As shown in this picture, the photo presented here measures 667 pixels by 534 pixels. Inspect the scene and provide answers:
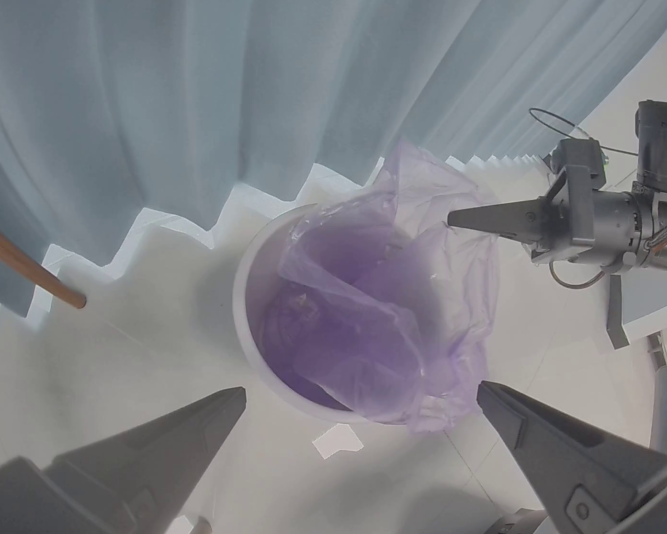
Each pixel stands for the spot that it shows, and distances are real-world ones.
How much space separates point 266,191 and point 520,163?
1.52 meters

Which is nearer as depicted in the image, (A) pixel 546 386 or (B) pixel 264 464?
(B) pixel 264 464

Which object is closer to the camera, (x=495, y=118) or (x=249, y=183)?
(x=249, y=183)

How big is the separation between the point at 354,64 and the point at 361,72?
0.063 ft

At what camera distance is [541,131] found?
920 millimetres

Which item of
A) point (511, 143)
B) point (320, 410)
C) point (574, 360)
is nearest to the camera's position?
point (320, 410)

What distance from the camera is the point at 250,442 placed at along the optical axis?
333 mm

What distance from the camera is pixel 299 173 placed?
0.46 m

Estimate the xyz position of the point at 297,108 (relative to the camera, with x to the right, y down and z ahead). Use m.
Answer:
(-0.058, -0.233, 0.329)

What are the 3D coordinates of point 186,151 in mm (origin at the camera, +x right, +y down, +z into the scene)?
(-197, -150, 285)

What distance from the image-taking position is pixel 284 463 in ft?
1.08

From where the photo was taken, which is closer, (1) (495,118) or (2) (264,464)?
(2) (264,464)

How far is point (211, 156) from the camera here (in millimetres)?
331

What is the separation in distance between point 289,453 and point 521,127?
132.5 cm

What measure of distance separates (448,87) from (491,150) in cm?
61.0

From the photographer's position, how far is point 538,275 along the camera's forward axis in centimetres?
74.4

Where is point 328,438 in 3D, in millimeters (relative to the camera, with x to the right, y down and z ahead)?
(-13, 284, 364)

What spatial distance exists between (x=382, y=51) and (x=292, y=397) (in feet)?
1.66

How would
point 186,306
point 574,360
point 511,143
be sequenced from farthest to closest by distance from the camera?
point 511,143 → point 574,360 → point 186,306

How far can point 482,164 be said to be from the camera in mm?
972

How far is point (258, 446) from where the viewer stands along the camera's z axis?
0.33m

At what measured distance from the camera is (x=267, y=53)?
0.26 meters

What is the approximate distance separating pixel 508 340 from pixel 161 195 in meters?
0.86
